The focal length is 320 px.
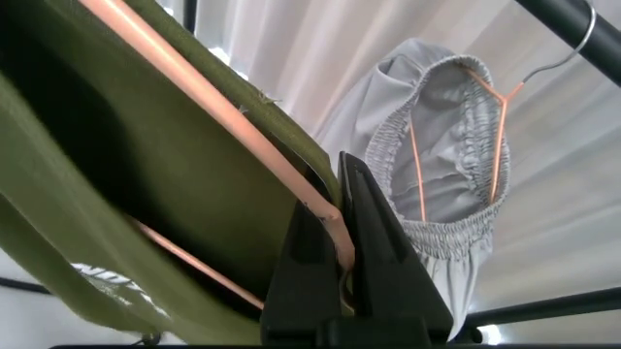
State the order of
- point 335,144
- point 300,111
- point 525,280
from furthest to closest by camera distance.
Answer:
point 300,111 > point 525,280 > point 335,144

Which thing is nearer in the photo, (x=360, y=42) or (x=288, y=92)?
(x=360, y=42)

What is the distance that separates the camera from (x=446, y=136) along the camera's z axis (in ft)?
1.238

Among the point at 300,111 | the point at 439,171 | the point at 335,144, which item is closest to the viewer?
the point at 439,171

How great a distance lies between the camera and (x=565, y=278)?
98.8 cm

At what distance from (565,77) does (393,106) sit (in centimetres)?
55.6

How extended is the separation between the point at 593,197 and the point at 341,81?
0.832 metres

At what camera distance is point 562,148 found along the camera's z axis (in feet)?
2.596

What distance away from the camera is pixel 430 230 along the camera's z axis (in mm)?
304

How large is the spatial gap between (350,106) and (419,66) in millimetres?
160

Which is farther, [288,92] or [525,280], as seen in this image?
[288,92]

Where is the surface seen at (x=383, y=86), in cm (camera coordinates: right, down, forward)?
(11.1, -12.8, 46.6)

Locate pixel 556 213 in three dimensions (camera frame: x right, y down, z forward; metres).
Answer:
(0.714, 0.120, 0.891)

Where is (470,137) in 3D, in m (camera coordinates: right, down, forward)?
(0.173, -0.038, 0.335)

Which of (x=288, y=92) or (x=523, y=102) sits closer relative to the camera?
(x=523, y=102)

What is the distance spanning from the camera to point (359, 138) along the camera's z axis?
51.9 centimetres

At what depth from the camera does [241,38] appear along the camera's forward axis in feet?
4.539

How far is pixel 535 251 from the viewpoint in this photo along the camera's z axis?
39.39 inches

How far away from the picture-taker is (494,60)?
81.2cm

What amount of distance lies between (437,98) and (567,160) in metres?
0.651

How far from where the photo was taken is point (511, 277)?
1116mm

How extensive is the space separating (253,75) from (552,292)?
1.414m

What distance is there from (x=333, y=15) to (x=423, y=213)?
0.901m
